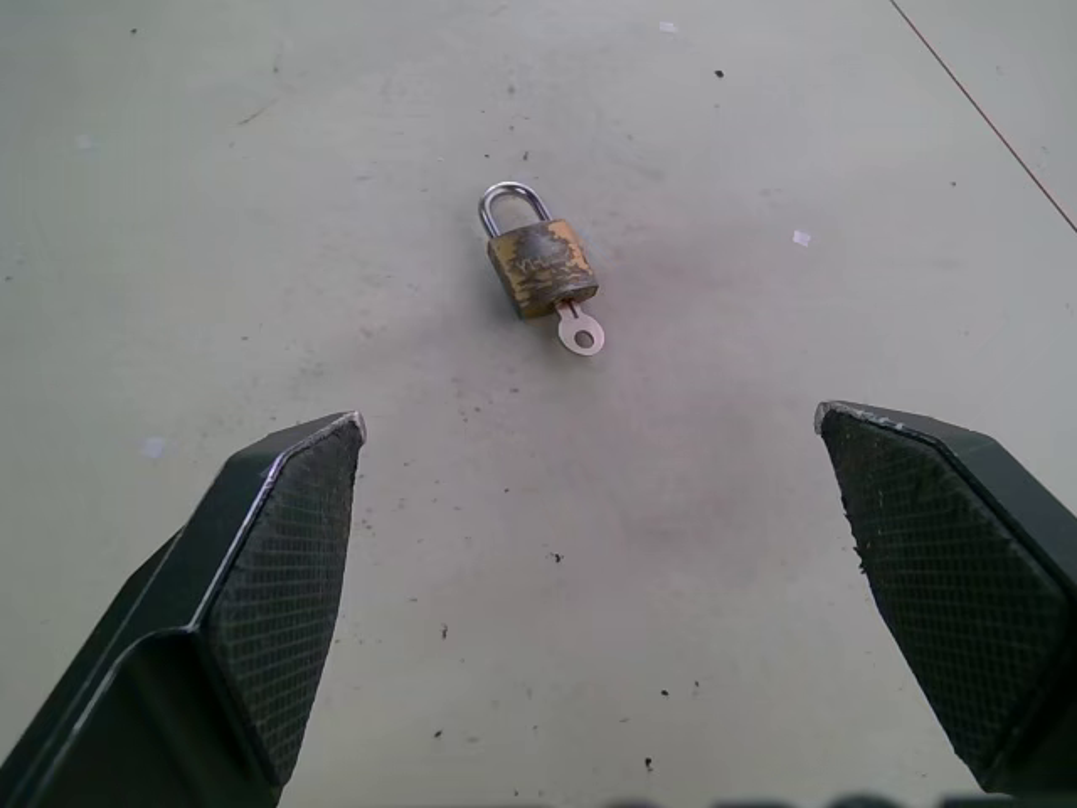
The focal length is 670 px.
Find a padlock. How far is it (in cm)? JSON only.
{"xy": [541, 261], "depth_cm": 18.1}
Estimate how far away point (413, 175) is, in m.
0.205
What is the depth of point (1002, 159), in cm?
23.8
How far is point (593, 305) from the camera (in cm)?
19.2
